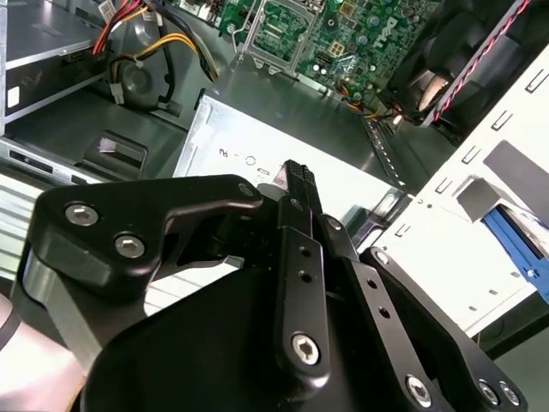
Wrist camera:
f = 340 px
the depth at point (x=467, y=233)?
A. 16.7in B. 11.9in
A

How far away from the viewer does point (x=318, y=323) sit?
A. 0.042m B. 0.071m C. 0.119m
B

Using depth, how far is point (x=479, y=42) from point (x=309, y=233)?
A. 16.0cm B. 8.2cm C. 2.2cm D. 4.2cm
A

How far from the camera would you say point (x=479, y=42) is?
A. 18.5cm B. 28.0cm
A

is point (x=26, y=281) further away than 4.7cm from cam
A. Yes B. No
A

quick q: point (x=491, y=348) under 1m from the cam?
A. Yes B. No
B

